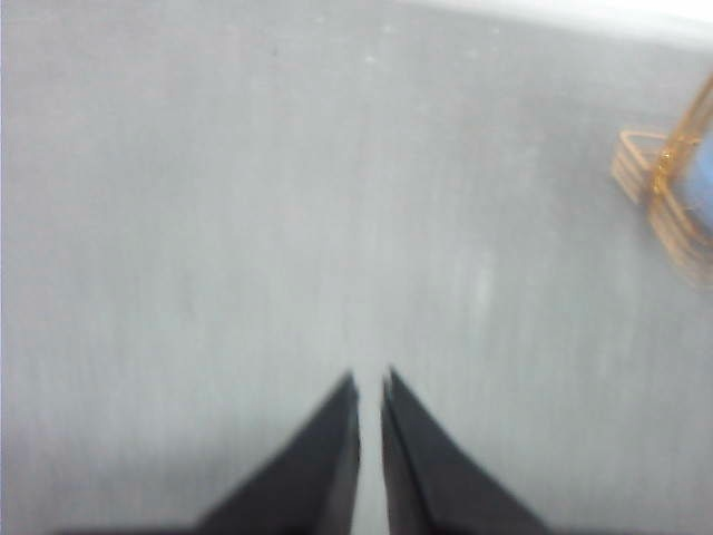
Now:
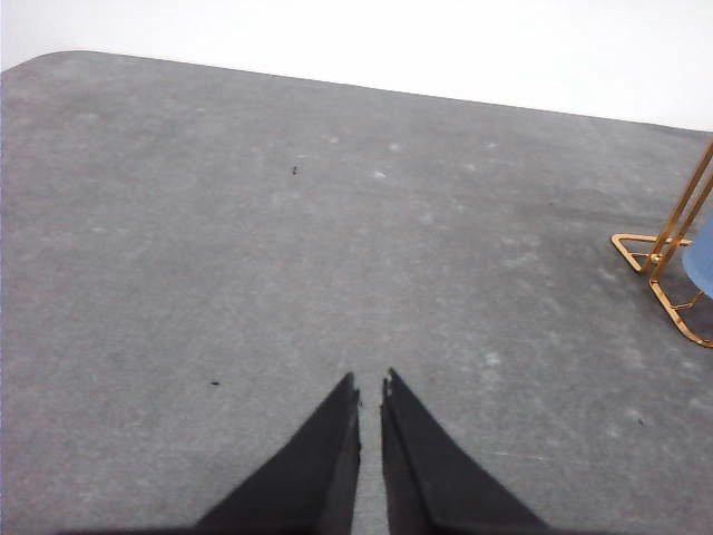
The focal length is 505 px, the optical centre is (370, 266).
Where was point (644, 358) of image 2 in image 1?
[638, 292]
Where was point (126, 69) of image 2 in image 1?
out of view
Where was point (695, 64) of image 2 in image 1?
out of view
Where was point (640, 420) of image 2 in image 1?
[628, 359]
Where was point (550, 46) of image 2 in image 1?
out of view
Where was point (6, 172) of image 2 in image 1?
out of view
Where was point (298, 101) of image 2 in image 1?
out of view
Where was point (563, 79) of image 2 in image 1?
out of view
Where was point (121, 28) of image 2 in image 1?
out of view
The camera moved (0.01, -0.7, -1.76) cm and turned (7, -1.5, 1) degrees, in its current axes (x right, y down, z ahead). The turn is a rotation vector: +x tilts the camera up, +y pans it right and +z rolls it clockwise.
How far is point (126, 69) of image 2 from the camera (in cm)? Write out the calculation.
Match in image 1: out of view, so can't triangulate
Estimated depth: about 63.0 cm
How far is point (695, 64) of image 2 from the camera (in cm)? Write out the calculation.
Match in image 1: out of view, so can't triangulate
Estimated depth: about 66.7 cm
